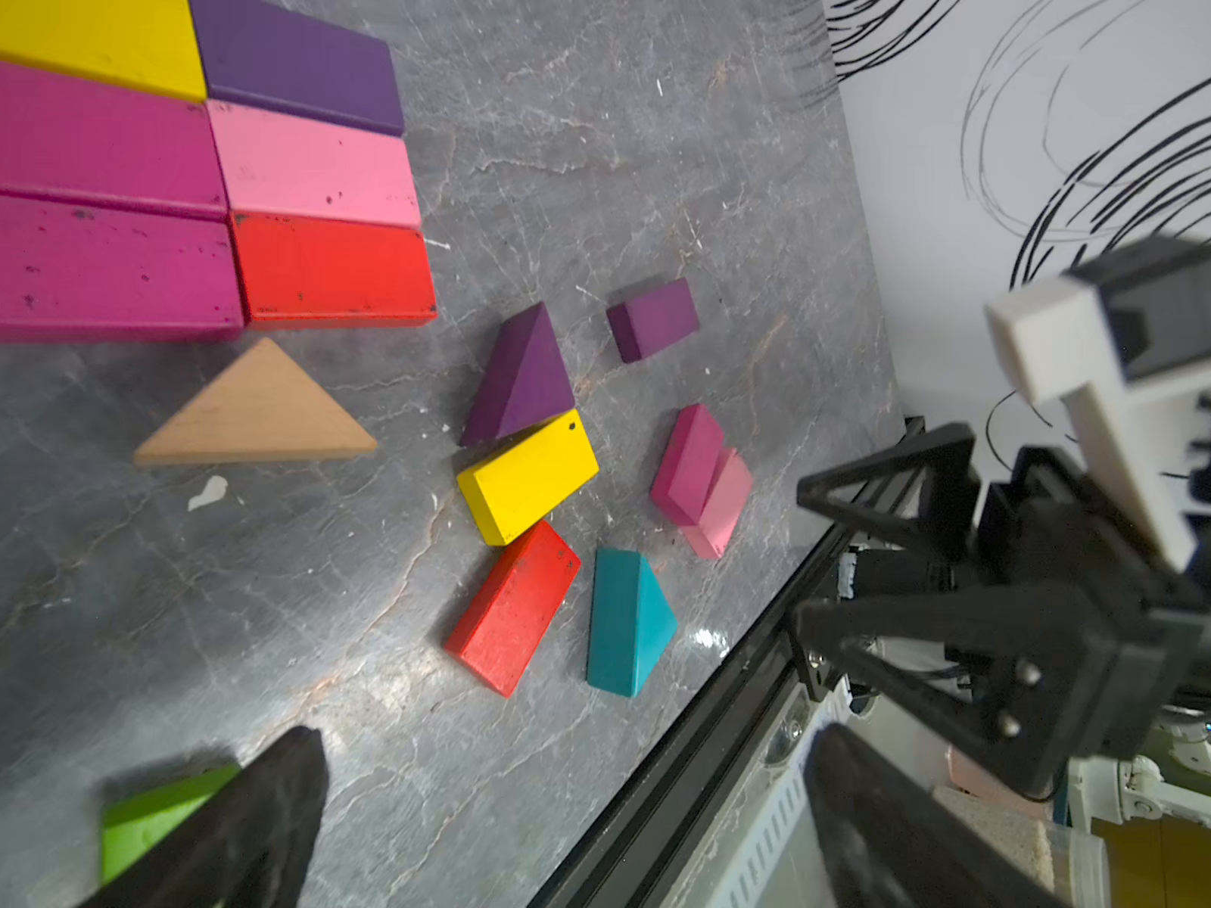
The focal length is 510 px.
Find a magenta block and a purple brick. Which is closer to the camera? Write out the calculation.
Magenta block: pixel (20, 269), depth: about 11.5 cm
Purple brick: pixel (292, 64), depth: about 15.8 cm
Compare the depths: 11.5 < 15.8
Closer: magenta block
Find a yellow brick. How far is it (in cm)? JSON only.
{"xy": [515, 486], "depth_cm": 20.1}
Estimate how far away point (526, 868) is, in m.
0.208
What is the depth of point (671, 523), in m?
0.288
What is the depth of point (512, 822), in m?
0.206
